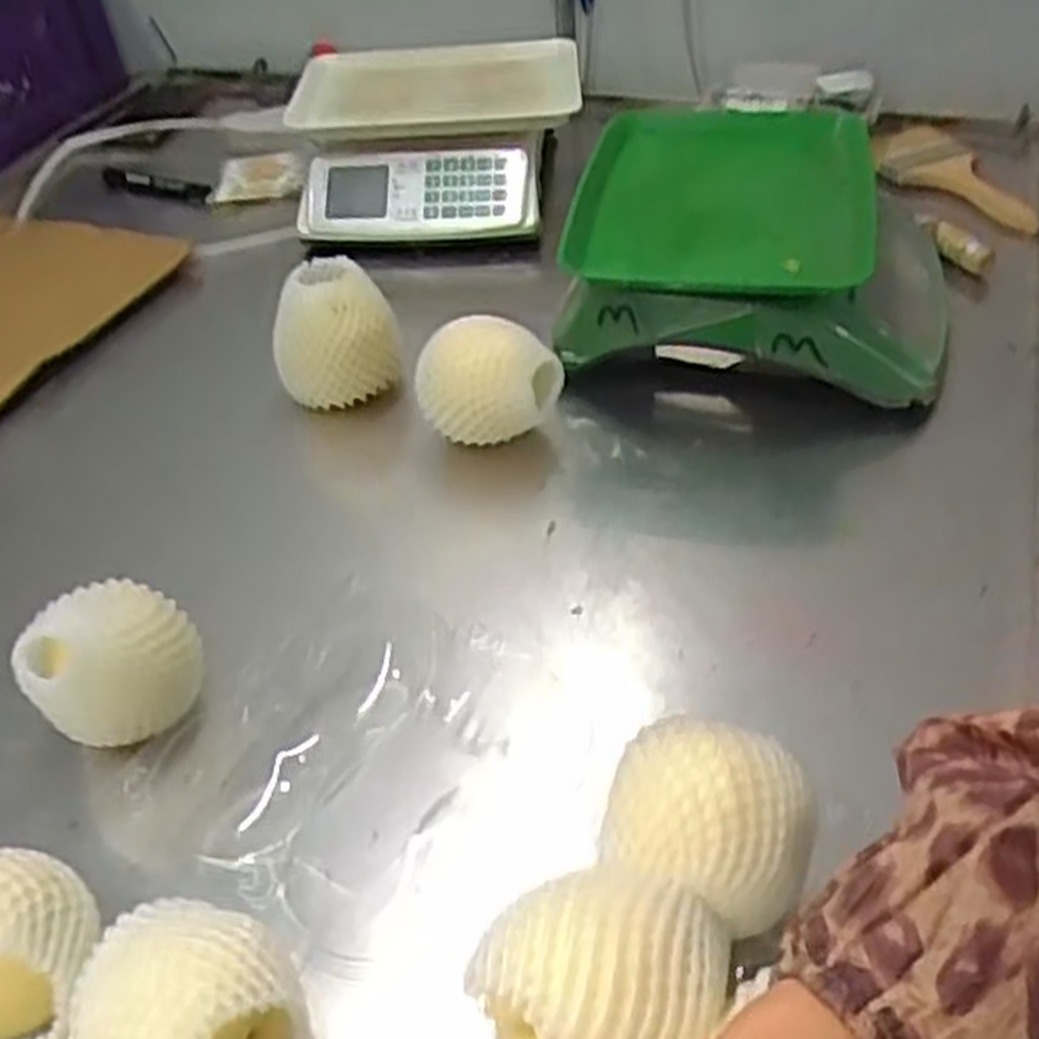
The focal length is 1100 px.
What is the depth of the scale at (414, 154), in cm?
108.2
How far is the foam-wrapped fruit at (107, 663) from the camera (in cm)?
60.0
